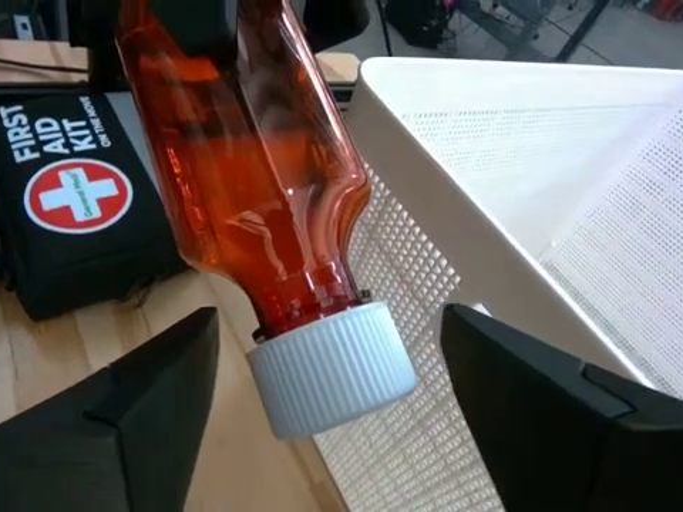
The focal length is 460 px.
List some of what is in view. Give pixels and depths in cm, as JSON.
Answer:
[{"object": "white cap", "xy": [329, 373], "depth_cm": 8.4}]

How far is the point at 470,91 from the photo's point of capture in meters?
0.246

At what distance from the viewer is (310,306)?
0.290ft

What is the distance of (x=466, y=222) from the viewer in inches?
6.00

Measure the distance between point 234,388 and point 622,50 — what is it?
4.206 meters

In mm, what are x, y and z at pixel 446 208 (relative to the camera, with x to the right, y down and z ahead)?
(34, -16, 158)

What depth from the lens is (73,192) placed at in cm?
29.0

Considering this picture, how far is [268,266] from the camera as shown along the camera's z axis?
9.0 cm

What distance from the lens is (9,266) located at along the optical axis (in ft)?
0.895

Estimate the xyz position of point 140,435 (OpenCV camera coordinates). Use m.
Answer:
(-0.028, 0.025, 0.061)

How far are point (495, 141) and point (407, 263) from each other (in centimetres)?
15.1

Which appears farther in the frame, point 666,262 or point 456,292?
point 666,262

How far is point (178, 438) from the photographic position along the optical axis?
76 millimetres

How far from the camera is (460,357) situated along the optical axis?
0.100 meters

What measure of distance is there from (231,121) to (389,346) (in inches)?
2.13

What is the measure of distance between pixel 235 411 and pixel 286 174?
0.246 m

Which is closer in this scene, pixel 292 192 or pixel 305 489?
pixel 292 192

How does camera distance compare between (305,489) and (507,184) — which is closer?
(305,489)
